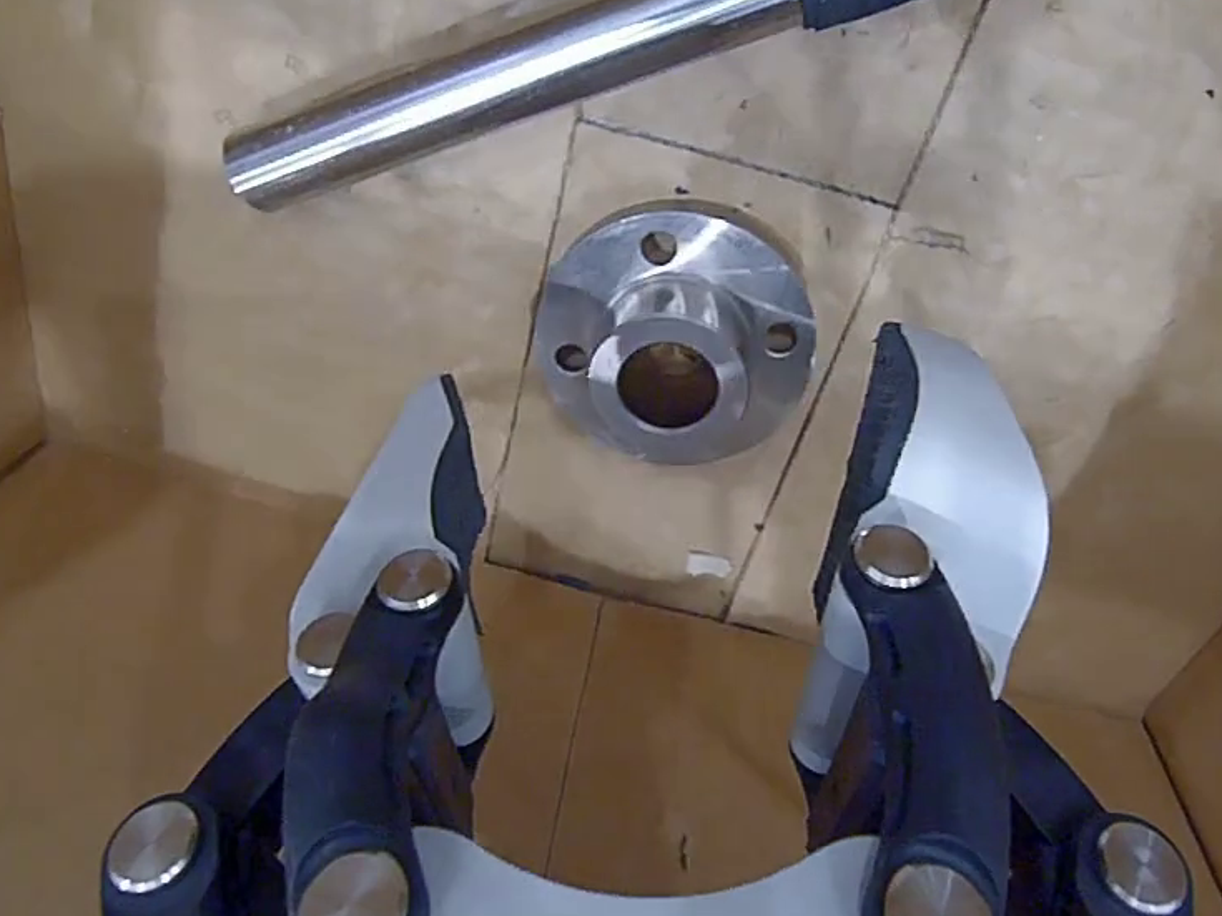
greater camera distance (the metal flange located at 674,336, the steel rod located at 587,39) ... metal flange
